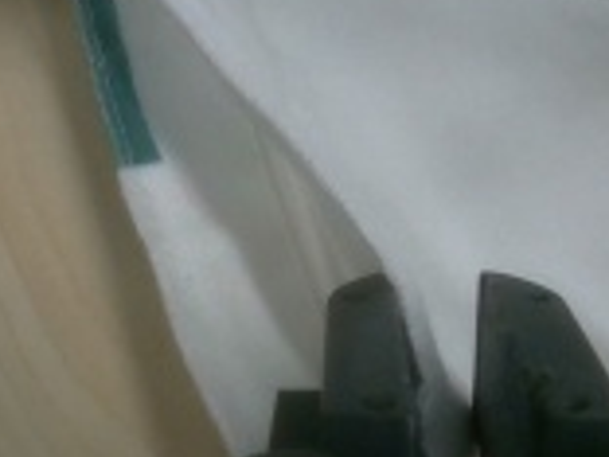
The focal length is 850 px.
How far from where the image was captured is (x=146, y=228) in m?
0.13

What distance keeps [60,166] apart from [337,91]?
0.05 metres

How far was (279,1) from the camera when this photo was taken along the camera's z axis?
153 millimetres

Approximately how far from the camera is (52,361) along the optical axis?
13.9 centimetres

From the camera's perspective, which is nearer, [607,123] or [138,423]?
[138,423]

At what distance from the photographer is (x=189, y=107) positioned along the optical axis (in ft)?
0.46

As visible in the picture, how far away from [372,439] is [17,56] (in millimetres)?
104

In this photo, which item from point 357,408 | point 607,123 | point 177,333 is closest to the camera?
point 357,408

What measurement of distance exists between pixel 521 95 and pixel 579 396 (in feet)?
0.32

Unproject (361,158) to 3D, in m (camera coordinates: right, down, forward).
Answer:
(0.010, -0.012, 0.146)

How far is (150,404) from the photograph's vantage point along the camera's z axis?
13.7 cm

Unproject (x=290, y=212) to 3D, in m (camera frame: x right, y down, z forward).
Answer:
(-0.002, -0.002, 0.132)

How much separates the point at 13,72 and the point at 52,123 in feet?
0.05

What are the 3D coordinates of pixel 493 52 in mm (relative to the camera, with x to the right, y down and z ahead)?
(36, -33, 161)

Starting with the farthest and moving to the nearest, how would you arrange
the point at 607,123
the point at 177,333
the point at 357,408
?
the point at 607,123 > the point at 177,333 > the point at 357,408

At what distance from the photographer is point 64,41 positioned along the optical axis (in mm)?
151

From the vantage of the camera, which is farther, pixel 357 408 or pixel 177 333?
pixel 177 333

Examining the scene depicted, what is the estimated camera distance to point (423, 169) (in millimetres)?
152

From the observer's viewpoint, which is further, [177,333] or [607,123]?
[607,123]

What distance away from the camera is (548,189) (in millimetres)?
158

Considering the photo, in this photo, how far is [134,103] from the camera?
0.14 meters

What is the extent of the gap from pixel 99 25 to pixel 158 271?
0.04 metres

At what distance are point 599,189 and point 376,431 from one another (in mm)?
101
